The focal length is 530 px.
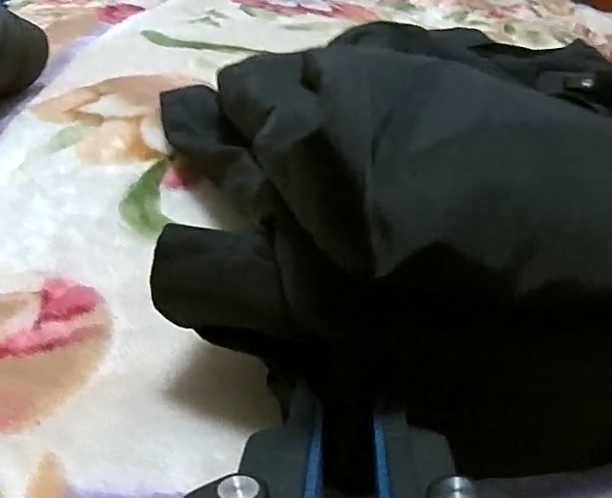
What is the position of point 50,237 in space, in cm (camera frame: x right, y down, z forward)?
(-10.7, -0.5, 20.4)

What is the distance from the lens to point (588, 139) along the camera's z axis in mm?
111

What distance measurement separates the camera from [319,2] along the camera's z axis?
64.5 cm

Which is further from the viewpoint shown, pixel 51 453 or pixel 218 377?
pixel 218 377

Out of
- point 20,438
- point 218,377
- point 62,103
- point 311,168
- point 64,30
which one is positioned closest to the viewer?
point 311,168

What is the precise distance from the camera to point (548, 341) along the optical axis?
10.7 cm

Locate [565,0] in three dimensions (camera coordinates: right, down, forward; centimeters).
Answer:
(70.3, -69.6, 122.1)

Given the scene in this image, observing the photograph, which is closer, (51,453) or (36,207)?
(51,453)

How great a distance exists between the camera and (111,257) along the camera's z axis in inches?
7.88

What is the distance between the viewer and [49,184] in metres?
0.24

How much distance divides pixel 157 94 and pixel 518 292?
29.8 centimetres

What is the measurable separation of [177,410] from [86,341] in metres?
0.04

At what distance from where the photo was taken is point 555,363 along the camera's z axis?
109 millimetres

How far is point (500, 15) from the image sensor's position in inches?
32.73

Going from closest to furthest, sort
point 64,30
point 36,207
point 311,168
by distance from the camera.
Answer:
point 311,168
point 36,207
point 64,30

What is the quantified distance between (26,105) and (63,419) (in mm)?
256

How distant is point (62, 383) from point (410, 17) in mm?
674

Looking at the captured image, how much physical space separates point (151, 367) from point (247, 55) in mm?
334

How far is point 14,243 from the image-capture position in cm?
19.7

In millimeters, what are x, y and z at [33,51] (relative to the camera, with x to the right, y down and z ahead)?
(-189, -136, 312)

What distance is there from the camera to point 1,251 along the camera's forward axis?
0.19m

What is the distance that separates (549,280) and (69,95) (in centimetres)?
32.9

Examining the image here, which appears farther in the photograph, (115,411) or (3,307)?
(3,307)
